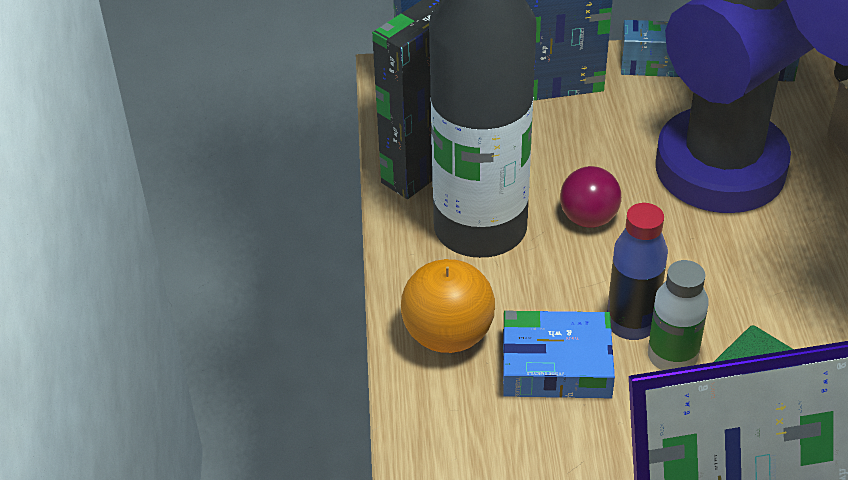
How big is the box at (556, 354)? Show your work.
True size ≈ 9.0 cm
Endpoints: (503, 354), (612, 354)
Size in pixels = 612 - 503 = 109 px
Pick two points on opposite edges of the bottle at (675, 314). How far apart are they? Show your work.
True size ≈ 4.2 cm
Endpoints: (653, 311), (705, 320)
Size in pixels = √((705 - 653)² + (320 - 311)²) = 53 px
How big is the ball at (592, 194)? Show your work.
True size ≈ 5.5 cm
Endpoints: (569, 218), (612, 175)
Size in pixels = √((612 - 569)² + (218 - 175)²) = 61 px
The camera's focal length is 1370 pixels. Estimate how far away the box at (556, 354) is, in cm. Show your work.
Depth = focal length · true size / size in pixels = 1370 · 9.0 / 109 = 113.1 cm
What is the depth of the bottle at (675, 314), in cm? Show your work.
Depth = focal length · true size / size in pixels = 1370 · 4.2 / 53 = 108.6 cm
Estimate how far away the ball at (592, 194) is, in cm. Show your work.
Depth = focal length · true size / size in pixels = 1370 · 5.5 / 61 = 123.5 cm
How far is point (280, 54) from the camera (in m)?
2.622
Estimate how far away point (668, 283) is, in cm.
110.0
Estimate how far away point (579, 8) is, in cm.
133.5
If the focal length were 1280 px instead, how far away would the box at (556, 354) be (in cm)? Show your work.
Depth = focal length · true size / size in pixels = 1280 · 9.0 / 109 = 105.7 cm
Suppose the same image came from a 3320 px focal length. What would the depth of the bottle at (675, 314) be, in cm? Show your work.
Depth = focal length · true size / size in pixels = 3320 · 4.2 / 53 = 263.1 cm
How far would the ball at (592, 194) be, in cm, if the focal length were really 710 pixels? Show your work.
Depth = focal length · true size / size in pixels = 710 · 5.5 / 61 = 64.0 cm
